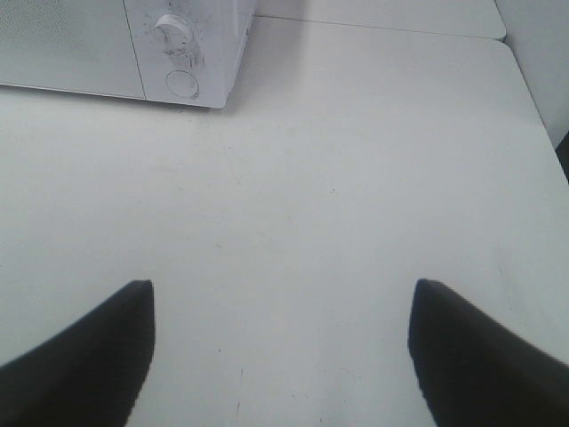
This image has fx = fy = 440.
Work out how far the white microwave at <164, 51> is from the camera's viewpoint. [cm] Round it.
Somewhere near 44 centimeters.
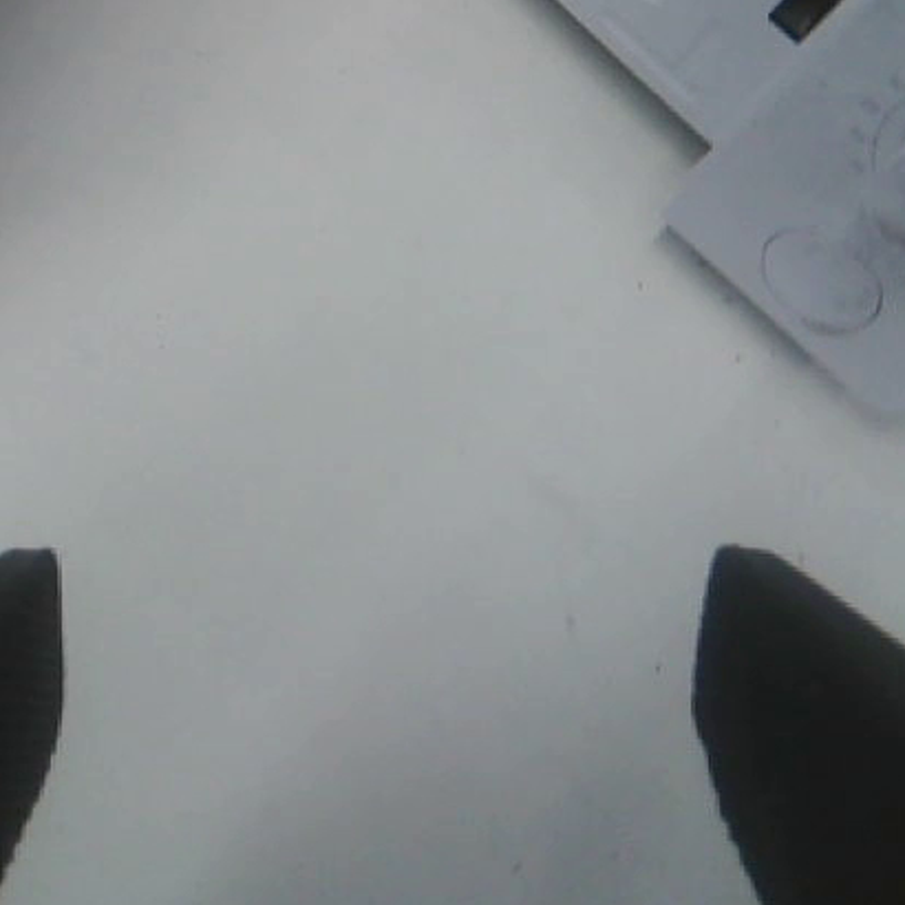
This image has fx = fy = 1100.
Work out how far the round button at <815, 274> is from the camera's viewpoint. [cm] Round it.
Somewhere near 32 centimeters.
